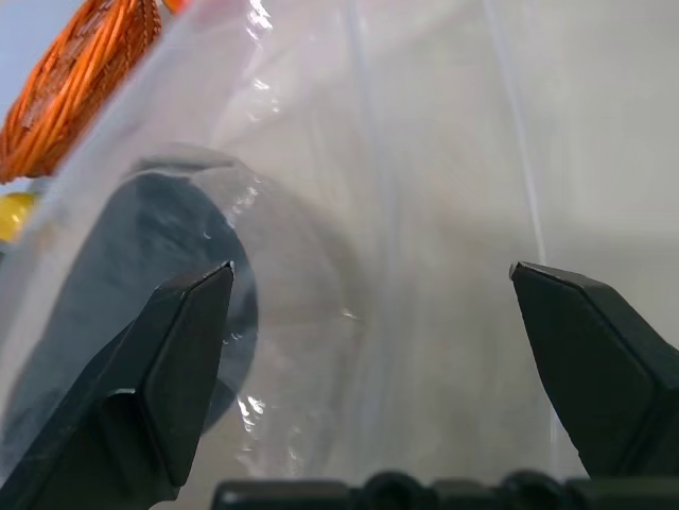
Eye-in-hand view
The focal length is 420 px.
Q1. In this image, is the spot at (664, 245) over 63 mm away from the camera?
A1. yes

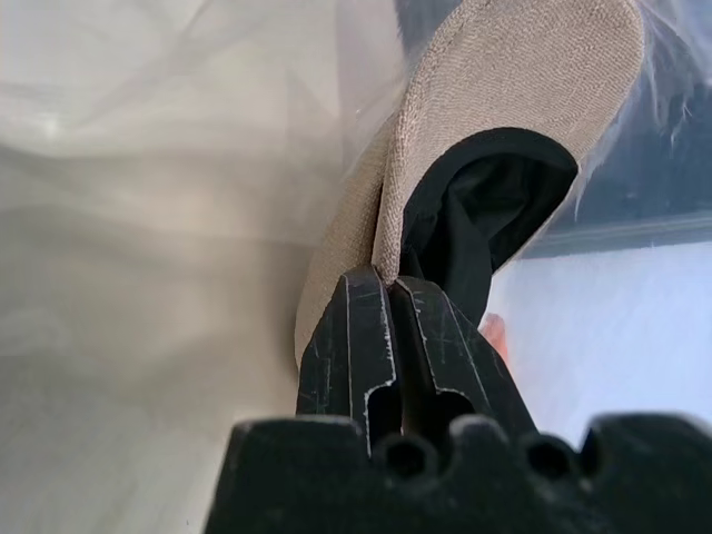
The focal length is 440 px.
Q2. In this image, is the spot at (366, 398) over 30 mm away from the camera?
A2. yes

